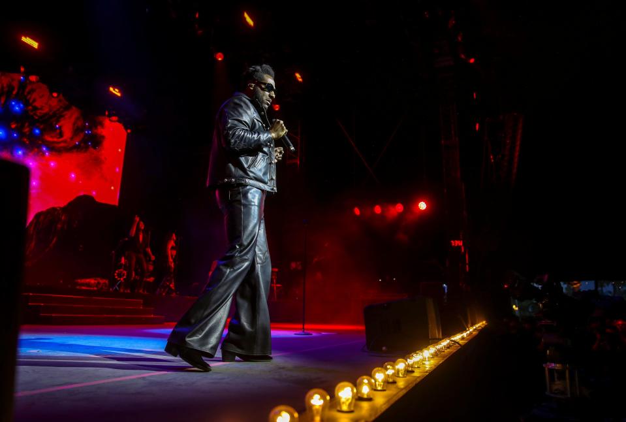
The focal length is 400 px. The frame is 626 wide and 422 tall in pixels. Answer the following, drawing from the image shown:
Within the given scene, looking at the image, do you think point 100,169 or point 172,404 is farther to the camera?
point 100,169

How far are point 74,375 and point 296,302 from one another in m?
8.33

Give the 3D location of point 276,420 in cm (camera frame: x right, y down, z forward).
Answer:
(-8, 45, 86)

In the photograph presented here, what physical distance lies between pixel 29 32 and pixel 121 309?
17.8 ft

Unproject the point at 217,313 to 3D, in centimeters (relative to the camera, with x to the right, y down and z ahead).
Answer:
(-45, 49, 191)

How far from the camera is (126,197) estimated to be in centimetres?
1280

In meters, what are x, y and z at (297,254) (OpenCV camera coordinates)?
(-0.45, 1.25, 11.61)

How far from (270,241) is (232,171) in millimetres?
10027

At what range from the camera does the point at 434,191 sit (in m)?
11.0

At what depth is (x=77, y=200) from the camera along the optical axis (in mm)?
11492

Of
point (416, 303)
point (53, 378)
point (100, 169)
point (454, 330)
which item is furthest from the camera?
point (100, 169)

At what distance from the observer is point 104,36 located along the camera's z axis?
8422mm

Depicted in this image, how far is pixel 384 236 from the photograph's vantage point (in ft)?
38.6

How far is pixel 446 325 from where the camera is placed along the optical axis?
15.1ft

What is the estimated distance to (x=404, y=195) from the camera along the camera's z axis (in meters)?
11.1

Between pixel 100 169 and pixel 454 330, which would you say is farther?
pixel 100 169

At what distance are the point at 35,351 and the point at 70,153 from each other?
10.0 metres

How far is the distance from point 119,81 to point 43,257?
586 cm

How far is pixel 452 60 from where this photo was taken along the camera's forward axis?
7.86m

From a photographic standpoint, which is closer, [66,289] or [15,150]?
[66,289]

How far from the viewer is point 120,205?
1276 cm

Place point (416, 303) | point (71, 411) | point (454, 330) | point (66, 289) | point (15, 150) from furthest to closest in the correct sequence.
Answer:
1. point (15, 150)
2. point (66, 289)
3. point (454, 330)
4. point (416, 303)
5. point (71, 411)

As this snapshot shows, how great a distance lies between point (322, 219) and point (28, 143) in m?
7.81
